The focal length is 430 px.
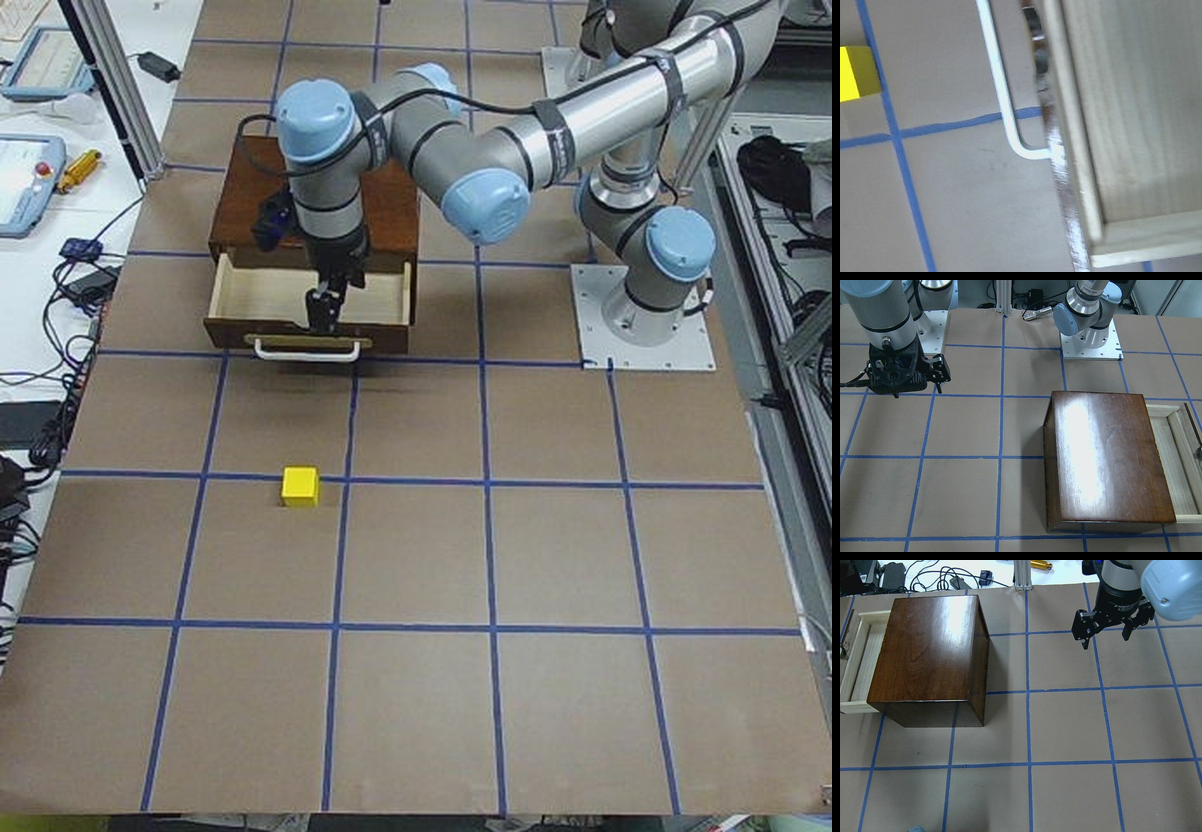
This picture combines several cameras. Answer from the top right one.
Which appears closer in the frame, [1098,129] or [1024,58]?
[1098,129]

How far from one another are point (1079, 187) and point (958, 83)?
21.1cm

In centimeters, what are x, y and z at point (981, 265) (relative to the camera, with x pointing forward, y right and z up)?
(49.7, -4.4, -14.6)

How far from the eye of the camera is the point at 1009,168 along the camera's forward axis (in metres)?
0.472

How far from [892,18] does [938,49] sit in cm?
5.5

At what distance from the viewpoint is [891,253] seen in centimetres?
50.7

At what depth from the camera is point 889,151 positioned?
0.484 metres

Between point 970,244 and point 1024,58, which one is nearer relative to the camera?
point 1024,58

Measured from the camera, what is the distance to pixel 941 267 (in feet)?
1.652

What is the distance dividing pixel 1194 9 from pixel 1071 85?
0.109m

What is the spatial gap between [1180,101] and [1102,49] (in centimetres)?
7.3

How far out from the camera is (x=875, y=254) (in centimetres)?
50.9

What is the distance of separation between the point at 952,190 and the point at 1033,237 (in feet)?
0.338

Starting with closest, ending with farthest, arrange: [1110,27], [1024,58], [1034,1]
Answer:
[1034,1] → [1110,27] → [1024,58]

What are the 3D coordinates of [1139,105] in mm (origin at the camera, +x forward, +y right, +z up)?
(328, 91, 24)

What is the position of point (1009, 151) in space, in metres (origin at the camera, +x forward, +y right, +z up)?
(0.468, -0.012, -0.017)

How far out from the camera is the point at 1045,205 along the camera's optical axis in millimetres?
475

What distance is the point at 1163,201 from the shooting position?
34.1 centimetres

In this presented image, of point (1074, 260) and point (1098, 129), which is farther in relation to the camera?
point (1098, 129)

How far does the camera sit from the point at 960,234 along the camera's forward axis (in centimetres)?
49.3

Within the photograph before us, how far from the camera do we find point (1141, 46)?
319 mm

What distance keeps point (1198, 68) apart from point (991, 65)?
21.3 cm

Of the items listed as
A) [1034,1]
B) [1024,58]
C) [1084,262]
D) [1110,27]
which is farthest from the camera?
[1024,58]
